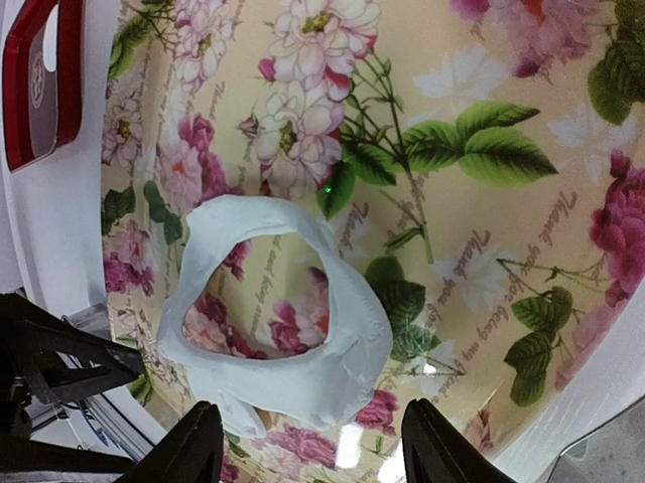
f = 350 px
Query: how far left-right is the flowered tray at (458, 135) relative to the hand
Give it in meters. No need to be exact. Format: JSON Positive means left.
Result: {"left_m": -0.04}
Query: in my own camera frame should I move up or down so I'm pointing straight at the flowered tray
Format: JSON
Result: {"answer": "up"}
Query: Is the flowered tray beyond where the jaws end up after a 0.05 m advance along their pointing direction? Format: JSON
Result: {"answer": false}
